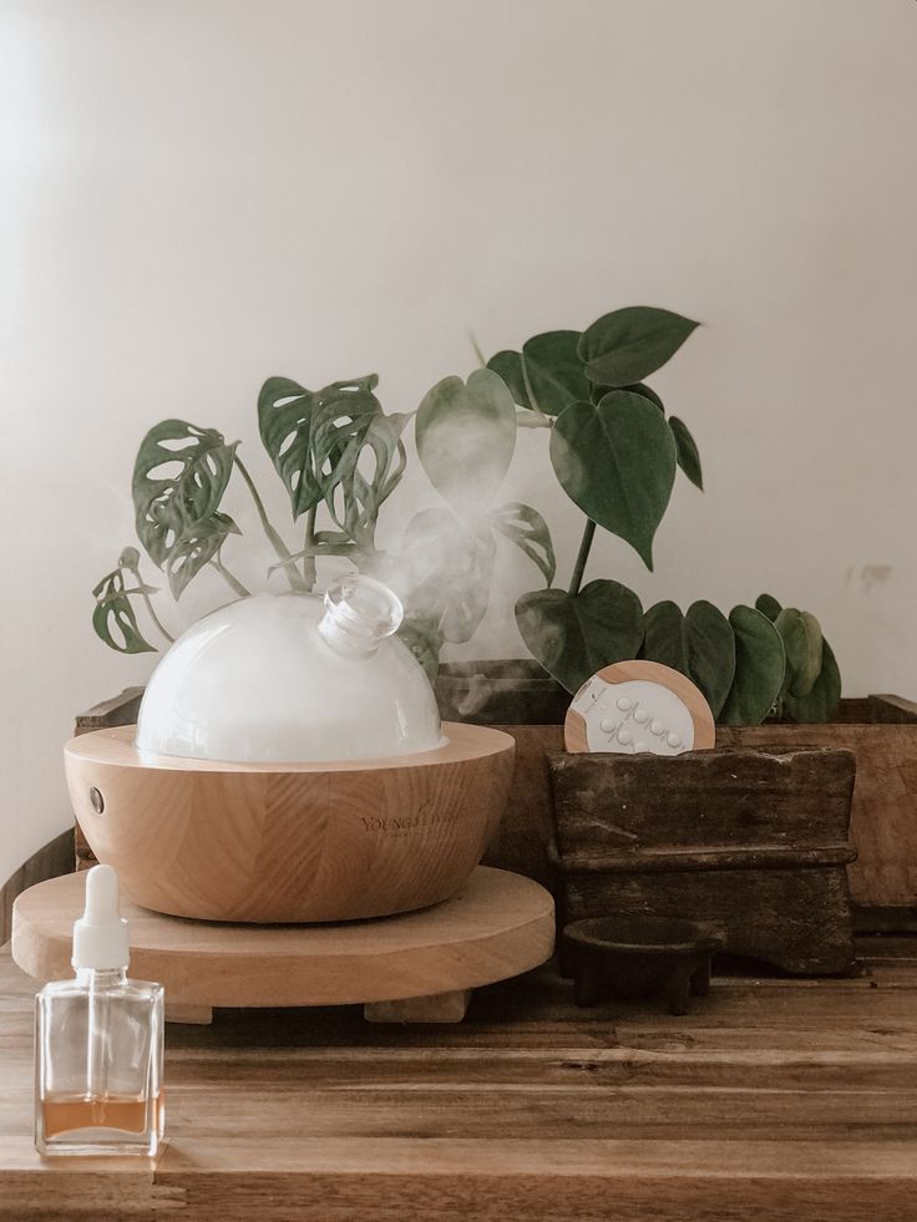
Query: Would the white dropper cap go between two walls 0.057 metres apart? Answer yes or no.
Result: yes
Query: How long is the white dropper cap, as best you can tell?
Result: 0.046 metres
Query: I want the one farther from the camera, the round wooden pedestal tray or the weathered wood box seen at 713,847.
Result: the weathered wood box
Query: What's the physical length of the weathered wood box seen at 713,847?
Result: 0.166 metres
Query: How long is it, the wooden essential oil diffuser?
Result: 0.206 metres
